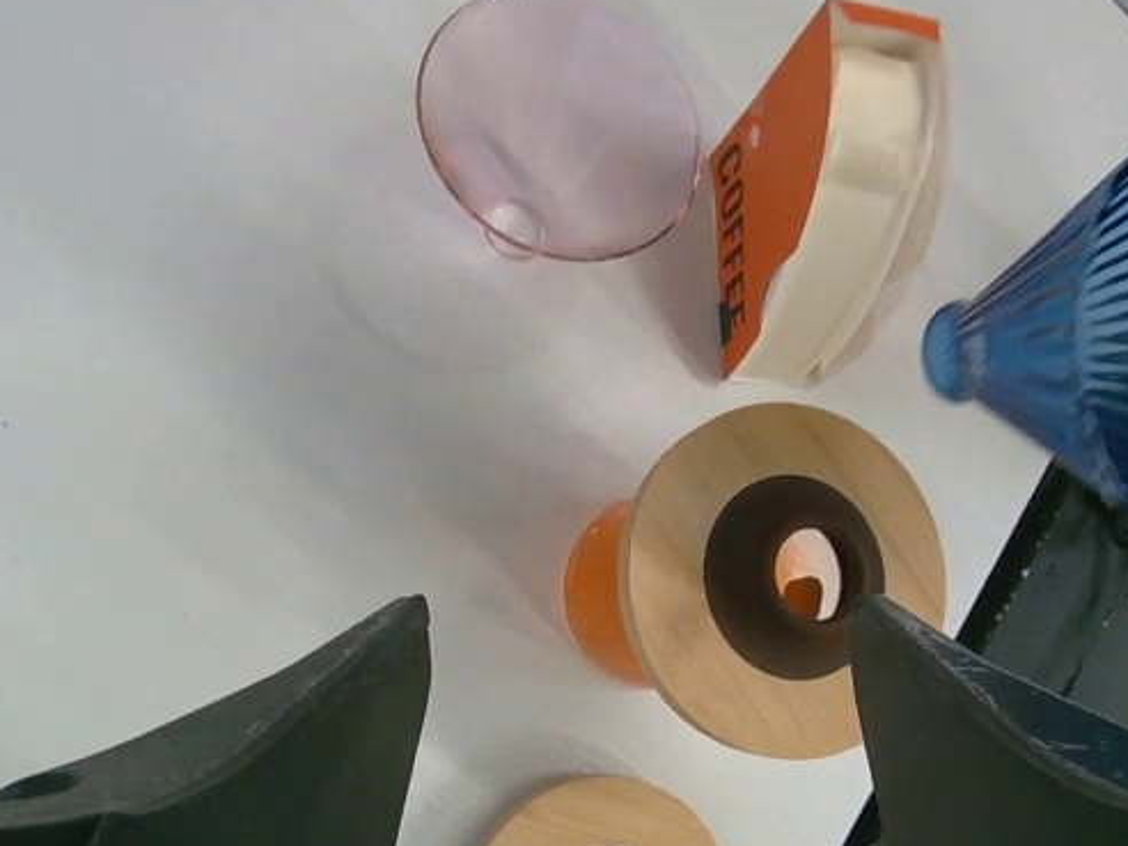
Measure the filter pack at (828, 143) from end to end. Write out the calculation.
True span ≈ 17.7 cm
Edges: (794, 384), (849, 1)
Span in pixels = √((849 − 794)² + (384 − 1)²) = 387 px
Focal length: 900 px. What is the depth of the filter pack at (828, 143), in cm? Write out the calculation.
Distance from the camera = focal length × true span / span in pixels = 900 × 17.7 / 387 = 41.2 cm
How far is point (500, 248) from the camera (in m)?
0.43
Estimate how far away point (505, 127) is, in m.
0.44
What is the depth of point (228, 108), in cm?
39.9
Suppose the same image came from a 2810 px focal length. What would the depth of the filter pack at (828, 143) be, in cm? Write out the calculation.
Distance from the camera = focal length × true span / span in pixels = 2810 × 17.7 / 387 = 128.5 cm
